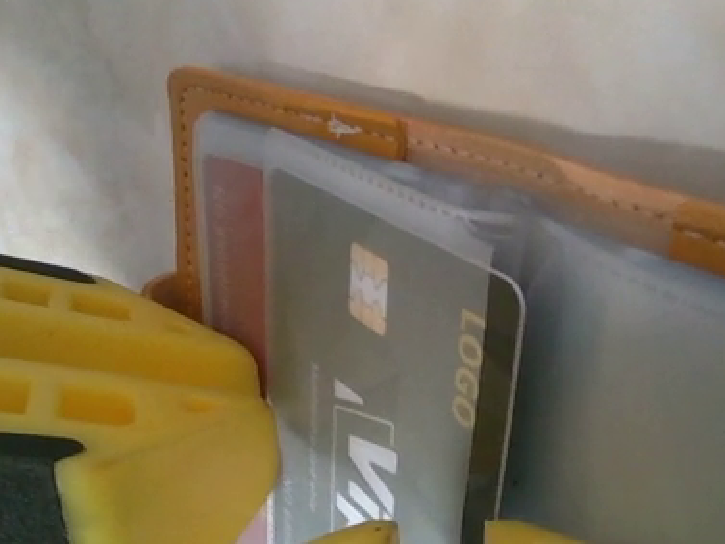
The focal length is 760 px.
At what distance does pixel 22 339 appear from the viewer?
0.405 feet

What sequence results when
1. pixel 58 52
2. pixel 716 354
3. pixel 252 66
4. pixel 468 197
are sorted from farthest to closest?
pixel 58 52
pixel 252 66
pixel 468 197
pixel 716 354

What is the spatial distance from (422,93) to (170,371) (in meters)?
0.064

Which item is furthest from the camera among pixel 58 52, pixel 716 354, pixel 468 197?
pixel 58 52

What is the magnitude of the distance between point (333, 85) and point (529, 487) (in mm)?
66

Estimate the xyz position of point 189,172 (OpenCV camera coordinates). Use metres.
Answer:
(-0.031, -0.018, 0.141)

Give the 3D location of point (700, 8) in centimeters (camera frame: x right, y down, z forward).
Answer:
(3.5, -2.7, 7.5)

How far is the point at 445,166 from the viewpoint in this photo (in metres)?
0.102

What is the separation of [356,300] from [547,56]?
42 mm

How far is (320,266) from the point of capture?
0.114m

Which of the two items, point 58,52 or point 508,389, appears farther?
point 58,52

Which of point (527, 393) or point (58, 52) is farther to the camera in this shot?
point (58, 52)

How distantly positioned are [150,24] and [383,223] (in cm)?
8.2

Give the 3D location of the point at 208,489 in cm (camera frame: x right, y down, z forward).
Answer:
(-2.2, 3.1, 11.1)

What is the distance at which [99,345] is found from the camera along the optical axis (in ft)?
0.417

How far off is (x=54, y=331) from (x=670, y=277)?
95 mm

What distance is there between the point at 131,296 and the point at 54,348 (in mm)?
21

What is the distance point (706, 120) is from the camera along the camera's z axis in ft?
0.252

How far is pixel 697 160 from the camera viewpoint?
7.9cm

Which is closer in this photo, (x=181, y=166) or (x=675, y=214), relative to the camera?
(x=675, y=214)

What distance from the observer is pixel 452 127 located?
0.335 ft

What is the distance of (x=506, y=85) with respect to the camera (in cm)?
9.5

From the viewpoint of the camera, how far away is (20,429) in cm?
9.4
